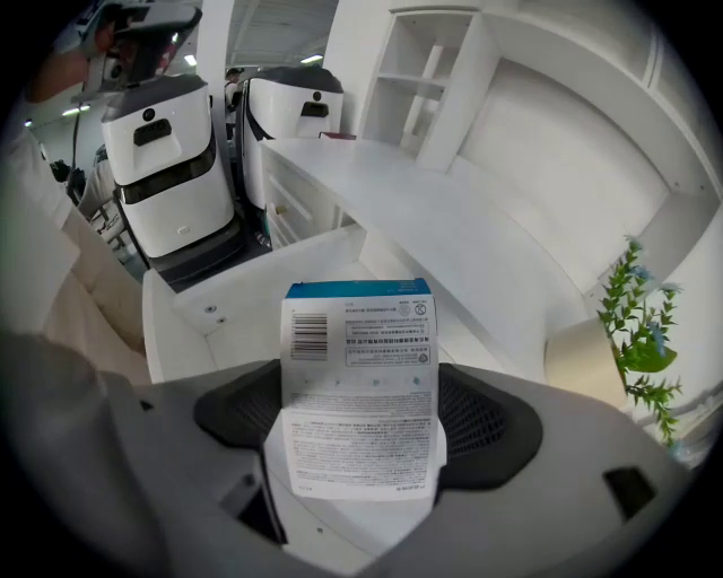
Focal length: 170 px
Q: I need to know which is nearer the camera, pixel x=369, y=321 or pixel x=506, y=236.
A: pixel x=369, y=321
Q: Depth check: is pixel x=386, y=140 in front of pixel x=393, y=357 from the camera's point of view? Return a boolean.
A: false
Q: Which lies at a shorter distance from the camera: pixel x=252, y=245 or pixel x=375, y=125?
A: pixel x=375, y=125
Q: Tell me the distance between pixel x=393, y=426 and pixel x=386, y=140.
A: 33.3 inches
